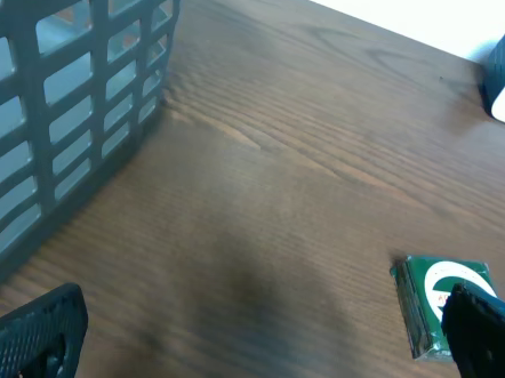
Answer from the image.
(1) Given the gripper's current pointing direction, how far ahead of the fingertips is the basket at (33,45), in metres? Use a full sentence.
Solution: The forward distance from the fingertips along the gripper's pointing direction to the basket at (33,45) is 0.054 m.
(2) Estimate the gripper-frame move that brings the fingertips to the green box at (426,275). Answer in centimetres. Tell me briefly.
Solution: It's 10.9 cm right, 9.8 cm down and 12.1 cm forward.
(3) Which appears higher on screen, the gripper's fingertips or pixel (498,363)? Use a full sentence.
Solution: The gripper's fingertips are higher in the shot.
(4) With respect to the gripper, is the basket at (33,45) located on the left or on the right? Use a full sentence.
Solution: To reach the basket at (33,45), the hand has to go left.
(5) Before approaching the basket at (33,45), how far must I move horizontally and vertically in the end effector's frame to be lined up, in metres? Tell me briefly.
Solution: Go 0.074 m left and 0.057 m up.
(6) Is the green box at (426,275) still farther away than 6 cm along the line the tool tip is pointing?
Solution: Yes.
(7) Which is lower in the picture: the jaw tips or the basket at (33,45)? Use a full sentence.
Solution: In the picture, the jaw tips appear lower than the basket at (33,45).
